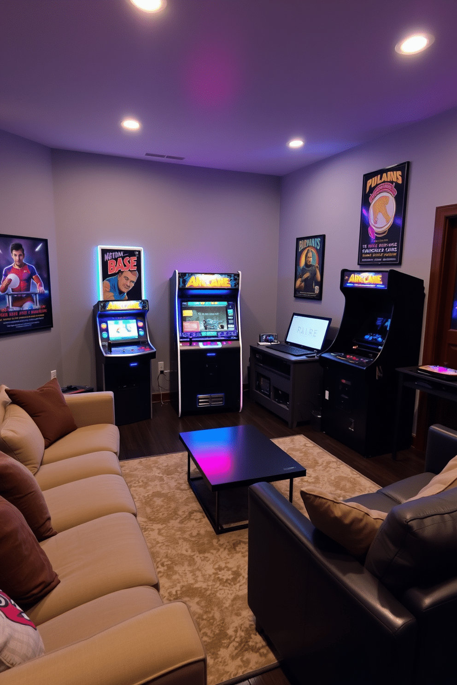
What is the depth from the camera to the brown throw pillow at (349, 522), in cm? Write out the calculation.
Edge pixels: (300, 492), (384, 519)
Actual size across the view ≈ 28.2 cm
Size in pixels = √((384 − 300)² + (519 − 492)²) = 88 px
Focal length ≈ 400 px
Distance = focal length × actual size ÷ size in pixels = 400 × 28.2 ÷ 88 = 128.2 cm
